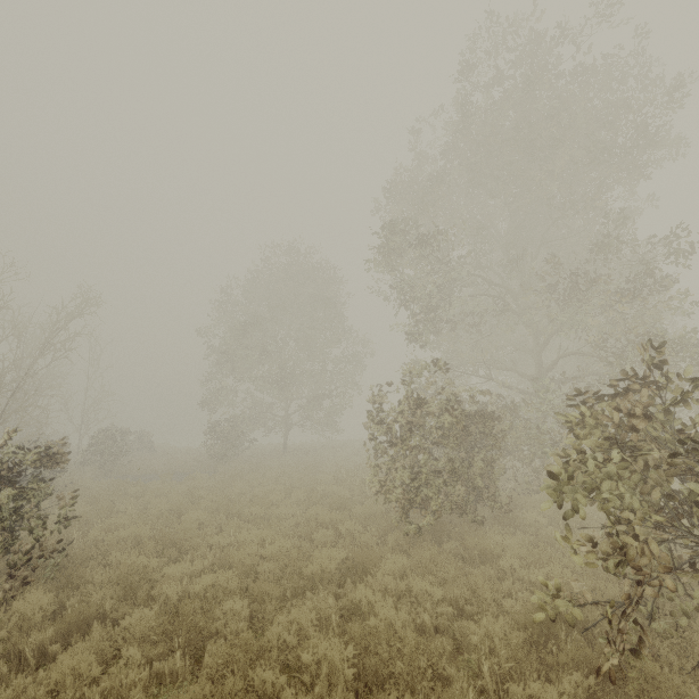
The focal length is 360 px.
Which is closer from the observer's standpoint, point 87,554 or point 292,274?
point 87,554

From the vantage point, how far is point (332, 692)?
3.77 metres

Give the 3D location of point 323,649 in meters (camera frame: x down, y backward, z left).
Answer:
(3.41, -4.10, 0.29)

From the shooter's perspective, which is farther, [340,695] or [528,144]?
[528,144]

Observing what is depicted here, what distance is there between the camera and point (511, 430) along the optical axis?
12709 mm

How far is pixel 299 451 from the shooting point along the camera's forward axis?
83.9 ft

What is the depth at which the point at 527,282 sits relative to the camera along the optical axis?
53.7 ft

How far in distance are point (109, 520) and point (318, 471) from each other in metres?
9.41

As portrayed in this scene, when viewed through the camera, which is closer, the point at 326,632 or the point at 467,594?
the point at 326,632

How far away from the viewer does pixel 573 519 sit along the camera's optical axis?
9379 millimetres

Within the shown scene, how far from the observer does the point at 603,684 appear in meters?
4.06

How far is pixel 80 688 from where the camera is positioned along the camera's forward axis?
13.4 ft

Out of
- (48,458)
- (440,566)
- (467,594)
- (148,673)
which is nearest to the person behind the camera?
(148,673)

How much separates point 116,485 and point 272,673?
15370 millimetres

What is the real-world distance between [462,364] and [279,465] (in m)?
11.6

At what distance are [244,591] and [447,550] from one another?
3.96m

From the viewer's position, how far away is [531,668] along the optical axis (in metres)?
3.90

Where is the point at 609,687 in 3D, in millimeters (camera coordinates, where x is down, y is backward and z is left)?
(3622, -3849, -2787)

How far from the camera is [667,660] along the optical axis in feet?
13.7

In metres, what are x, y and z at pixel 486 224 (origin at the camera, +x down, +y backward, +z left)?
(-6.00, -17.62, -6.62)

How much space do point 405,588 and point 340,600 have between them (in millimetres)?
1110

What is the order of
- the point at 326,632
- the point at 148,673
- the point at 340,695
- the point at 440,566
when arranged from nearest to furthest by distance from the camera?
the point at 340,695, the point at 148,673, the point at 326,632, the point at 440,566

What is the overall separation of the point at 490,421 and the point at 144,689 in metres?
7.98
